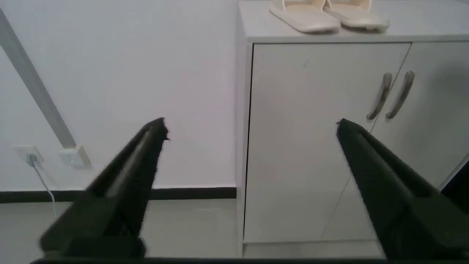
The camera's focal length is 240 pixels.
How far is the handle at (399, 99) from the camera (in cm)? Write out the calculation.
Actual span ~ 8.2 cm
Edge pixels: (390, 119), (412, 72)
Span in the image = sqrt((412 - 390)**2 + (119 - 72)**2) = 52 px
Depth = focal length * actual span / span in the image = 240 * 8.2 / 52 = 37.8 cm
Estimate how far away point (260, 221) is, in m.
0.604
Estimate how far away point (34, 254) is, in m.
0.730
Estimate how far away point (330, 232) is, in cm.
67.5
